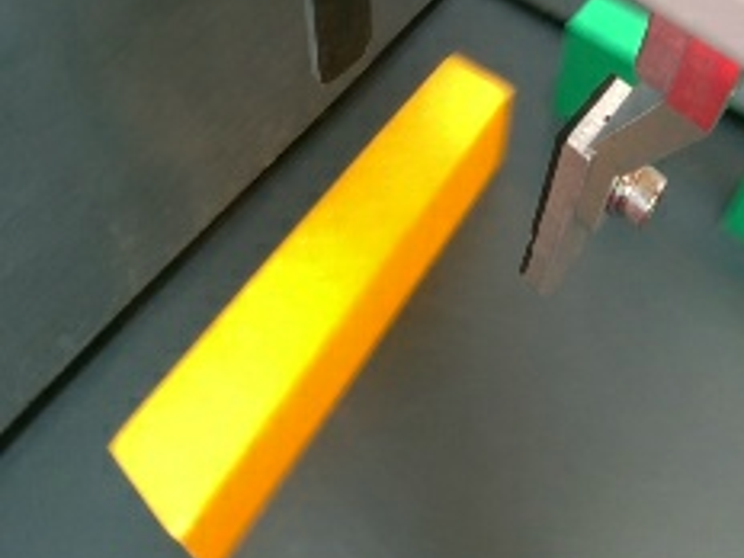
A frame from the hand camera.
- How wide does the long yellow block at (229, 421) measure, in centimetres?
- 5.3 centimetres
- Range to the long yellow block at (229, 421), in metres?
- 0.167 metres
